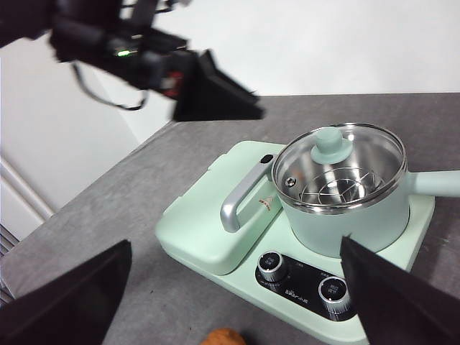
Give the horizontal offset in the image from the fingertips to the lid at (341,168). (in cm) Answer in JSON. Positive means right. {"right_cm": 12.3}
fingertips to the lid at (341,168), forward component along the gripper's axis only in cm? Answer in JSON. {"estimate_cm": 25.2}
